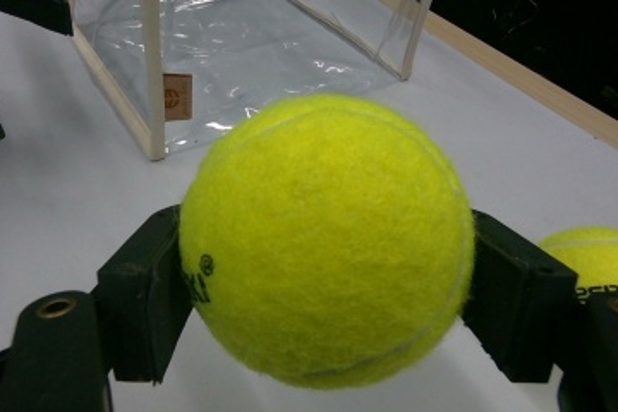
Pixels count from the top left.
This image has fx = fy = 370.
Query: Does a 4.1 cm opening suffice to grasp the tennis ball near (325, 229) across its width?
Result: no
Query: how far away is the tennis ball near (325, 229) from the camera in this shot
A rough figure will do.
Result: approx. 6 cm
